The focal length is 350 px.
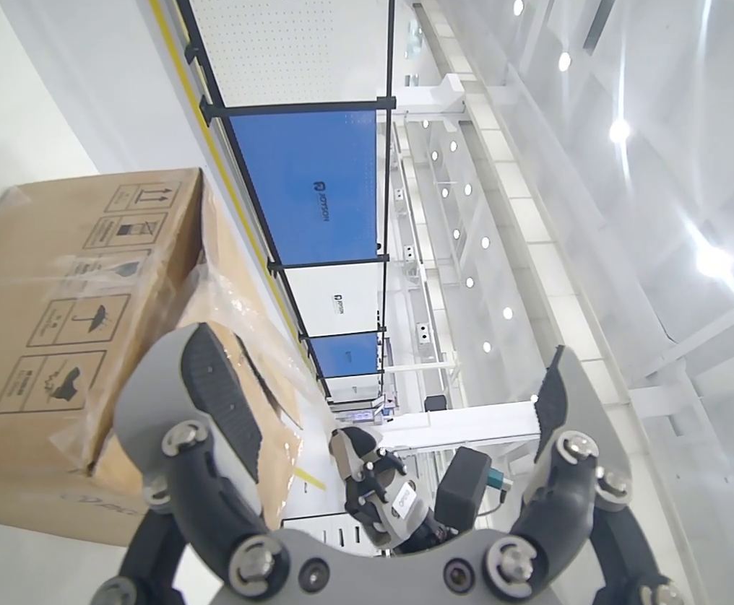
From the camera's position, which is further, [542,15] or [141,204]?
[542,15]

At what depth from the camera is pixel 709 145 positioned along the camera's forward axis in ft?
11.124

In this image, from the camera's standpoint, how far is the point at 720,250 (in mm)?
3433

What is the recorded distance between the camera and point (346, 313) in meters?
3.991

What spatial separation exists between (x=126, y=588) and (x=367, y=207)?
288.7cm

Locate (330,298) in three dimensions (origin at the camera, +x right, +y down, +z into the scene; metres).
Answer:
(-0.386, -0.041, 3.774)

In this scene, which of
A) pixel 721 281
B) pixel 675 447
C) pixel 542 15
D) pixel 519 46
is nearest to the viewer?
pixel 721 281

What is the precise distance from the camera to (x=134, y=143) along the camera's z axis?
4.760 feet

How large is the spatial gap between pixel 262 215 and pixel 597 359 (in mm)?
5271

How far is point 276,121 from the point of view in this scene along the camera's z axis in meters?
2.293

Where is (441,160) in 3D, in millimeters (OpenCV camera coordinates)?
(1760, -3364, 8352)

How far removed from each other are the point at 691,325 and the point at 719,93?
8.457ft

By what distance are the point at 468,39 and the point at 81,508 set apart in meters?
9.468

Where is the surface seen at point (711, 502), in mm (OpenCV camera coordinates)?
(4111, 2377, 3424)

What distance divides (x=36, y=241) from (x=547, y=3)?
24.977 ft

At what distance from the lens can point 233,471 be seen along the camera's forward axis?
81 mm

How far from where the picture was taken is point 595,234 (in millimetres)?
5309

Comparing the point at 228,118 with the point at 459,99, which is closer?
the point at 228,118

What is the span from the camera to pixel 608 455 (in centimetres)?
7.6

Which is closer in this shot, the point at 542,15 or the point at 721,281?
the point at 721,281

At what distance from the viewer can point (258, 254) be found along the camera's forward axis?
3023 millimetres

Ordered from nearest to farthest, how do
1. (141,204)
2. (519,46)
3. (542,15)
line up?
(141,204) → (542,15) → (519,46)

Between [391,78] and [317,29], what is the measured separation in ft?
1.552
